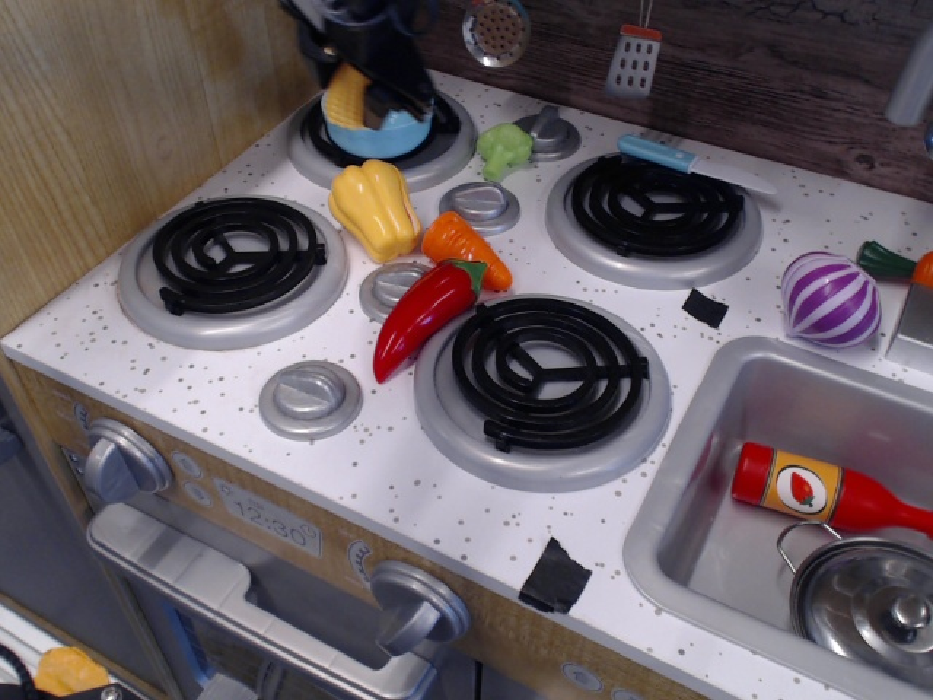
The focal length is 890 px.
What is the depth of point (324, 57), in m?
0.492
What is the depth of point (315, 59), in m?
0.483
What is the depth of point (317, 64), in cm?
49.0
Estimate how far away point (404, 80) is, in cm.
45.8
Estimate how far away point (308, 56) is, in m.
0.487
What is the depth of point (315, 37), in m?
0.472
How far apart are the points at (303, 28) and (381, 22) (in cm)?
7.6
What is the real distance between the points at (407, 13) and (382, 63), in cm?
2.7
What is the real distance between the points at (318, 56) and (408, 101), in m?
0.057
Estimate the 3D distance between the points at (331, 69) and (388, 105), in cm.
6.5
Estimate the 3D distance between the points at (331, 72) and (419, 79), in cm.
8.3
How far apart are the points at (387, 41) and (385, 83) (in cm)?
2.1
